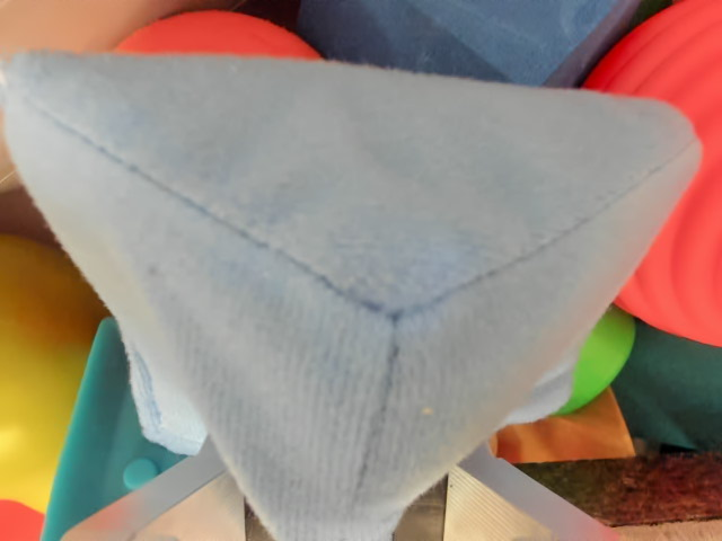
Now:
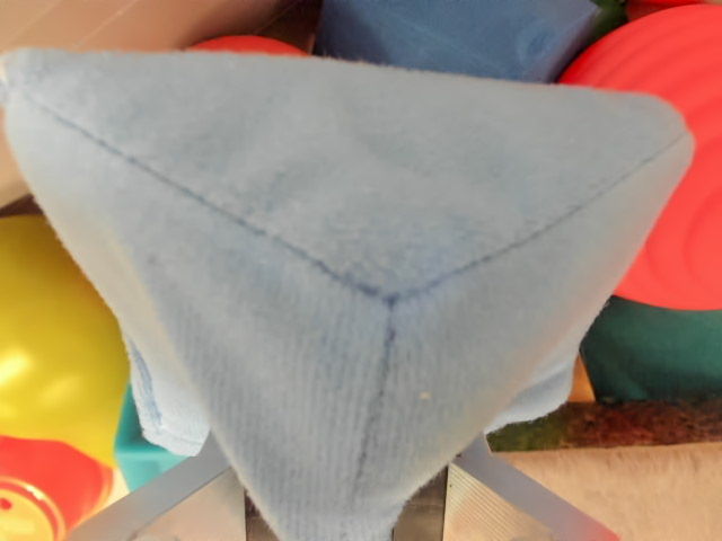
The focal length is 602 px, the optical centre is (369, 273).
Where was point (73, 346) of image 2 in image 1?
[3, 403]
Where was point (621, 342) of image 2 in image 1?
[658, 378]
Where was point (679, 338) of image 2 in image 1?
out of view
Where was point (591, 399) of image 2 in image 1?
[630, 453]
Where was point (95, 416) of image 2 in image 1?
[36, 481]
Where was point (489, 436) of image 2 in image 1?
hidden
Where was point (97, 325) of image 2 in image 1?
[32, 376]
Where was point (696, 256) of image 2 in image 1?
out of view
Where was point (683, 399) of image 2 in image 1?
out of view
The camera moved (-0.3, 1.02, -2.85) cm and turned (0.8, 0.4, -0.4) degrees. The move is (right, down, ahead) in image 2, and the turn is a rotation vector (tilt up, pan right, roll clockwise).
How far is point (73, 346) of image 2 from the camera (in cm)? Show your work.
In image 1: (3, 403)
Lens distortion: small
Without the rotation = (3, 403) rotated by (-0.8, -0.4, 0.4) degrees = (-5, 410)
Disparity in x = -5 - 73 = -78 px
Pixels from centre = -5 - 369 = -374 px
Depth = (focal length * move right - pixels from centre * move ahead) / disparity = (602 * (-0.3) - (-374) * (-2.85)) / (-78) = (-180.6 - 1065.9) / (-78) = -1246.5 / (-78) = 16.0 cm
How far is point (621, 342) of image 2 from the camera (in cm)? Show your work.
In image 1: (658, 378)
Lens distortion: small
Without the rotation = (658, 378) rotated by (-0.8, -0.4, 0.4) degrees = (653, 388)
Disparity in y = 388 - 342 = 46 px
Pixels from centre = 388 - 273 = 115 px
Depth = (focal length * move down - pixels from centre * move ahead) / disparity = (602 * 1.02 - 115 * (-2.85)) / 46 = (614.04 - (-327.75)) / 46 = 941.79 / 46 = 20.5 cm
